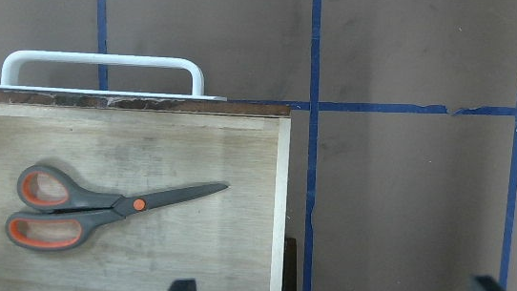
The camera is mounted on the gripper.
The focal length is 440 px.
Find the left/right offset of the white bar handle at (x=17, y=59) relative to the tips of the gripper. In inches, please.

left: 9.6 inches

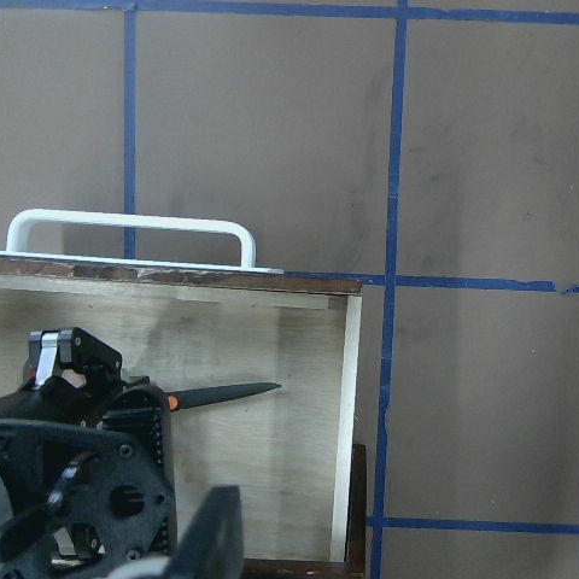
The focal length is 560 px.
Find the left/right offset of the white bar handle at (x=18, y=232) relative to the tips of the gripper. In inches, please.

left: 11.5 inches

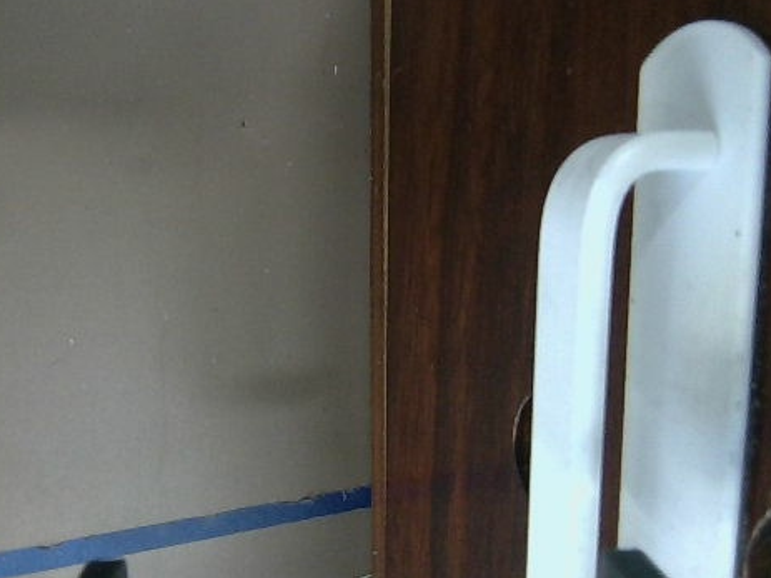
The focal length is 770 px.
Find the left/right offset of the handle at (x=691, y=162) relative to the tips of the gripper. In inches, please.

right: 2.5 inches

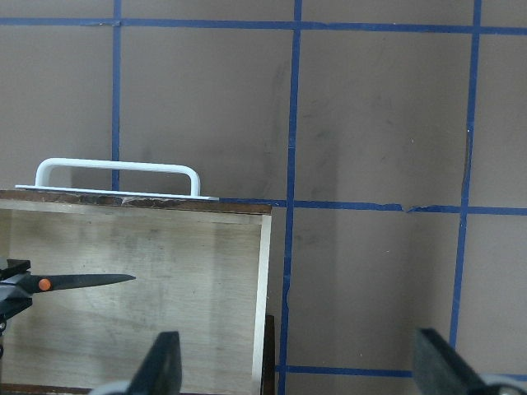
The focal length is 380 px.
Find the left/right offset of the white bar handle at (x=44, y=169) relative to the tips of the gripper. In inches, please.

left: 10.3 inches

